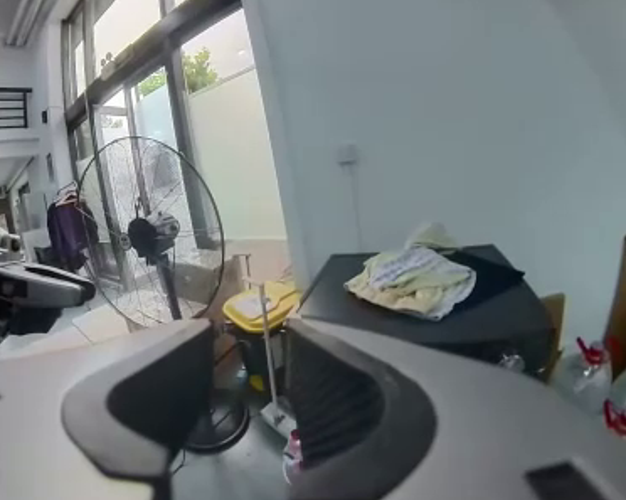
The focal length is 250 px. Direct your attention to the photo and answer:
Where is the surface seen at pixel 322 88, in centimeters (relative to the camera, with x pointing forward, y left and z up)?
(107.4, -7.6, 75.8)

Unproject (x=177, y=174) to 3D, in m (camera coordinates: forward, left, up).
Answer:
(1.960, 1.189, 0.653)

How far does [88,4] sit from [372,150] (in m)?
4.430

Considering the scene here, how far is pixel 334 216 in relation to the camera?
1284 mm

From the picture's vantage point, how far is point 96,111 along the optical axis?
7.126ft

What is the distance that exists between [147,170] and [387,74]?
227.4 centimetres

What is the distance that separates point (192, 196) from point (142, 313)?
1.072 m

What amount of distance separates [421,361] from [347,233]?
1.222 metres

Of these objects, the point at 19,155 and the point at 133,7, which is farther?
the point at 19,155

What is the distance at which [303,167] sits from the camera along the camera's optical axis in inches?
49.09

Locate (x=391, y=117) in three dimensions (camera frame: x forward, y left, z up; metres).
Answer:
(1.038, -0.368, 0.564)

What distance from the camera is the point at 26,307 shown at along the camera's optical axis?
0.541ft

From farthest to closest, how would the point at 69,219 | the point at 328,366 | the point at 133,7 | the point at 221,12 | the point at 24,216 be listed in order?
the point at 24,216 > the point at 69,219 > the point at 133,7 > the point at 221,12 > the point at 328,366

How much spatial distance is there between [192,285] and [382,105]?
1.531 metres

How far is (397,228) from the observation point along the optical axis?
1200 millimetres

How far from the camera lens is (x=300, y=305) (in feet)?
2.347

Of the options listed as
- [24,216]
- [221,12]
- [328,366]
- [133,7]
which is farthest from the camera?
[24,216]

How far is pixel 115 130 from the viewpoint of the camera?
7.510ft

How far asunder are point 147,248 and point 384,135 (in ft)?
3.667

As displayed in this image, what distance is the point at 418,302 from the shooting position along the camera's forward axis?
0.589 m

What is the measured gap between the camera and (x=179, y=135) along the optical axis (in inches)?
70.89

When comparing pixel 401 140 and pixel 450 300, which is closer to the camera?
pixel 450 300

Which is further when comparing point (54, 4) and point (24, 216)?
point (24, 216)
